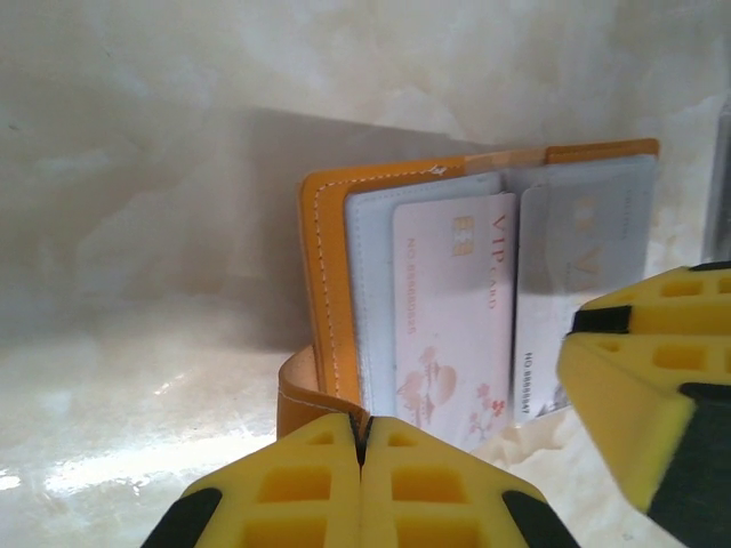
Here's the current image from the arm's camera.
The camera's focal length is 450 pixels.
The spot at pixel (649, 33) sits 17.3 centimeters from the camera.
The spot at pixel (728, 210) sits 22.0 centimeters from the camera.
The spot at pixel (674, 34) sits 18.1 centimeters from the camera.
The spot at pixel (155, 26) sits 9.8 centimeters from the camera.
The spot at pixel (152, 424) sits 11.6 centimeters from the camera.
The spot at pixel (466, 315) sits 13.8 centimeters from the camera.
